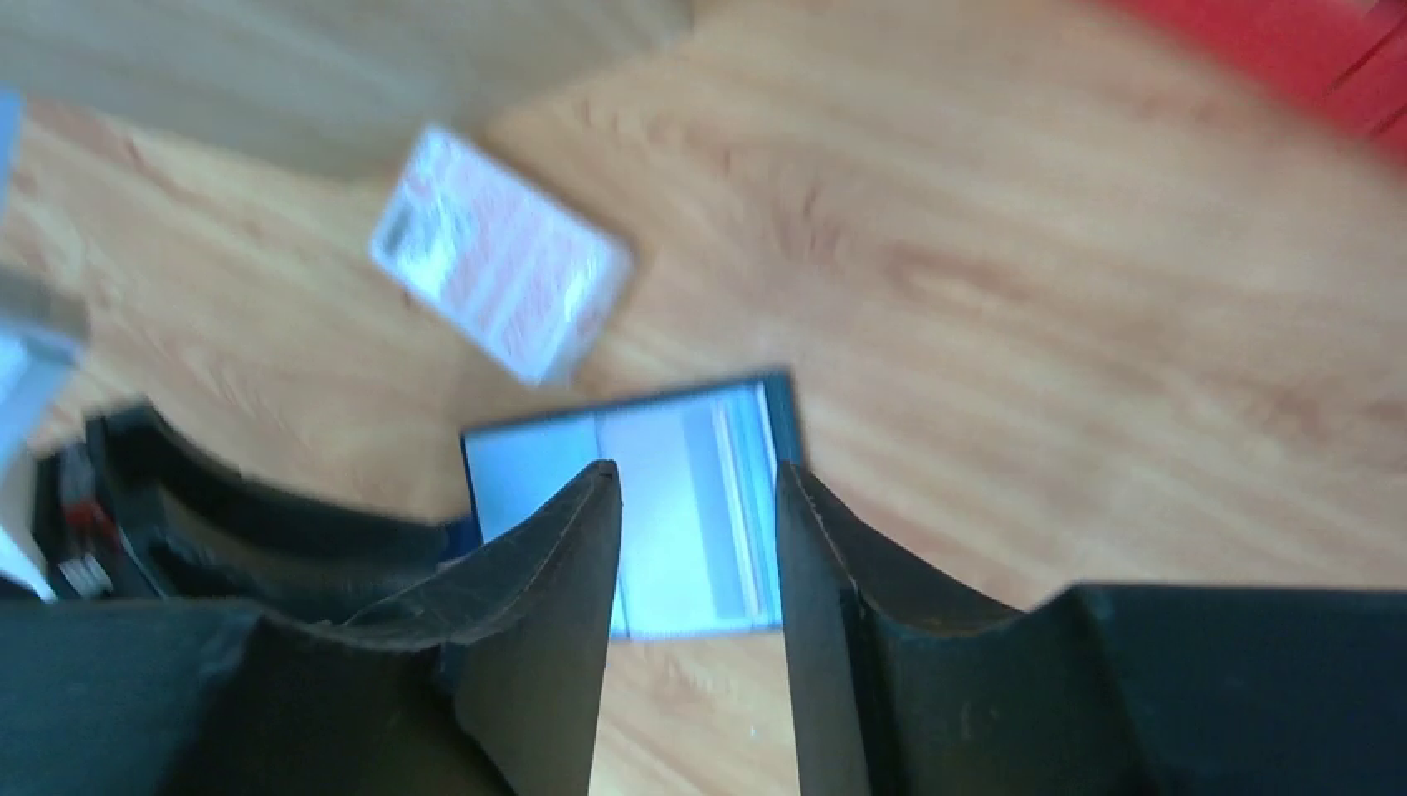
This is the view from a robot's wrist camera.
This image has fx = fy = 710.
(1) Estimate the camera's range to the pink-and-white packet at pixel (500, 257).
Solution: It's 30.0 cm away.
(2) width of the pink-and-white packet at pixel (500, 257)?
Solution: It's about 6.8 cm across.
